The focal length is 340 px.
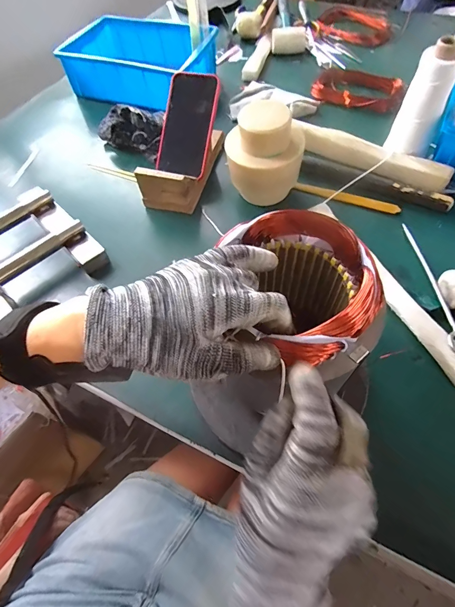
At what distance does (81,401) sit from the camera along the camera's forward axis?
1.063 m

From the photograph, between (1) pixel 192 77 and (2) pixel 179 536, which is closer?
(2) pixel 179 536

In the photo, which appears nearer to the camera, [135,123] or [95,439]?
[135,123]

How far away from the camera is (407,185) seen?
515 mm

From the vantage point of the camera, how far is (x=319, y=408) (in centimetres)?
18.3

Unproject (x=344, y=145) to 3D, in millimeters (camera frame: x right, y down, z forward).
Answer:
(195, -263, 567)

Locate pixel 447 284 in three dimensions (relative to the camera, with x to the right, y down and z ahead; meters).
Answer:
(0.264, -0.023, 0.410)

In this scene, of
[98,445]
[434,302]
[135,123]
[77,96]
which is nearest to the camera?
[434,302]

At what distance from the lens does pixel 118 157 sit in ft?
2.136

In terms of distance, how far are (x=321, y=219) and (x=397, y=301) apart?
20.3cm

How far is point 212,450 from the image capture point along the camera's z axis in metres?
0.363

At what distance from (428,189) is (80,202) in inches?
21.22

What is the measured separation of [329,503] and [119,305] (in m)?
0.164

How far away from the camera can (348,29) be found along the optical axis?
33.10 inches

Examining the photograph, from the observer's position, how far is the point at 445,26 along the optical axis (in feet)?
3.264

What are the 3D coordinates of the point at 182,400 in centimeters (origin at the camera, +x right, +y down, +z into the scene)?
(-5.0, 10.7, 37.4)

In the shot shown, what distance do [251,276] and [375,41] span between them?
848 millimetres

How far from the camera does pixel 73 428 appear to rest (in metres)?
1.040

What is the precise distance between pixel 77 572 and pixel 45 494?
0.176 meters

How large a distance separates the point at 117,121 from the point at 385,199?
47.2cm

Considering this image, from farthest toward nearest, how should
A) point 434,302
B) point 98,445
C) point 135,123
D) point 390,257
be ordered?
point 98,445 → point 135,123 → point 390,257 → point 434,302

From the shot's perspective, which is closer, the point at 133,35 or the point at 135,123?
the point at 135,123

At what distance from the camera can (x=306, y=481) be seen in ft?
0.592
